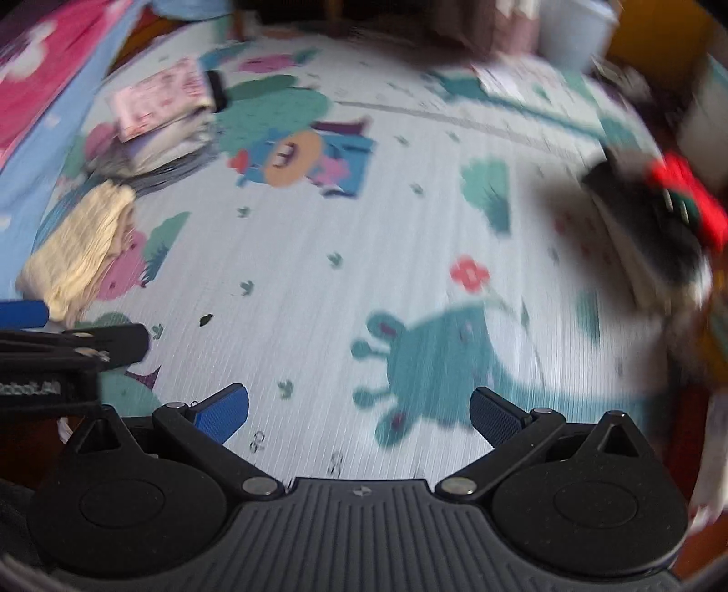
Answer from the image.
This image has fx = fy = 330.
Looking at this photo, what's the depth of the spot at (278, 266), in cm? Answer: approximately 48.8 cm
Quick one: depth of the spot at (588, 188), in cm? Answer: approximately 49.3 cm
Which of the spot at (591, 375) and the spot at (477, 208) is at the greater distance from the camera? Answer: the spot at (477, 208)
What's the distance to the spot at (258, 284) from the camera position, in cm? Answer: approximately 47.5 cm
From this vantage point, how far off is the spot at (429, 258), in cm? Answer: approximately 49.5 cm
